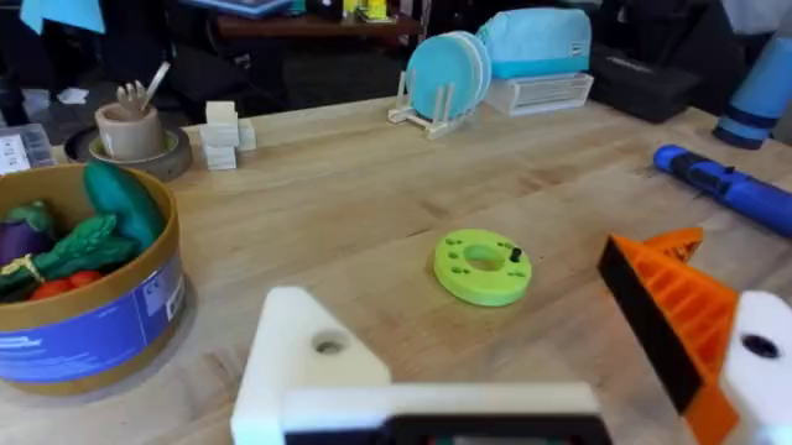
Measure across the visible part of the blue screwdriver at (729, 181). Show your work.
Actual size ≈ 4.5 cm
Opposite edges: (719, 201), (736, 170)
Size in pixels = √((736 − 719)² + (201 − 170)²) = 35 px
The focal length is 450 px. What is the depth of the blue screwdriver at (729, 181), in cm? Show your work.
Depth = focal length × actual size / size in pixels = 450 × 4.5 / 35 = 57.9 cm
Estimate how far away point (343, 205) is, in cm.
49.6
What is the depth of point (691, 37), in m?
1.521
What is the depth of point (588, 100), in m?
0.855
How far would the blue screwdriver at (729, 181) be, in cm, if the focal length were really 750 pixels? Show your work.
Depth = focal length × actual size / size in pixels = 750 × 4.5 / 35 = 96.4 cm
